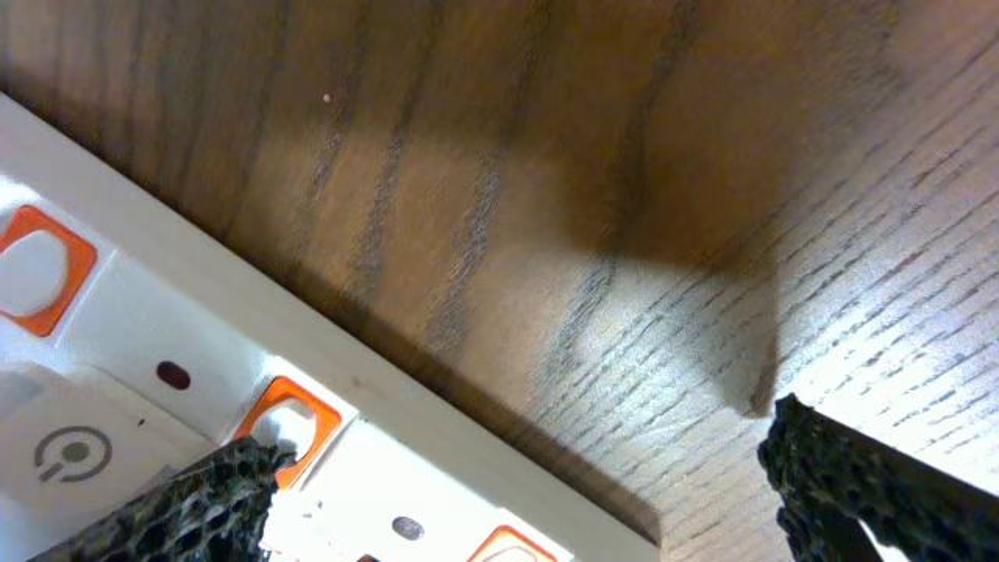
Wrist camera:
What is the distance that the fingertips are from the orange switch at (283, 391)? Measured at the fingertips, my distance to the orange switch at (283, 391) is 1.7 inches.
